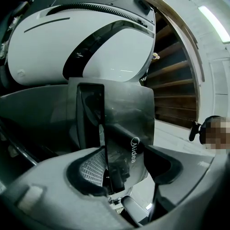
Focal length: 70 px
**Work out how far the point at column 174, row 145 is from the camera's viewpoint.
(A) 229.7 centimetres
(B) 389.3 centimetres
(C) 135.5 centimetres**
(C) 135.5 centimetres

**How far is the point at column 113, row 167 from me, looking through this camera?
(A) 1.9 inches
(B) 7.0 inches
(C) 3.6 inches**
(C) 3.6 inches

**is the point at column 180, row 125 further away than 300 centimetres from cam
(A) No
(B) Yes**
(A) No

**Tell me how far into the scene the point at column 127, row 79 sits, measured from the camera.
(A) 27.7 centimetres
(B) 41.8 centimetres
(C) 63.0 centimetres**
(B) 41.8 centimetres

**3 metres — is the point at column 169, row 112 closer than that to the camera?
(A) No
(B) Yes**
(B) Yes

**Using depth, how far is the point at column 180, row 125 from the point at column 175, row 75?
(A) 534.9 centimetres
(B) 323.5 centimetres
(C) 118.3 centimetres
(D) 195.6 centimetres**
(C) 118.3 centimetres

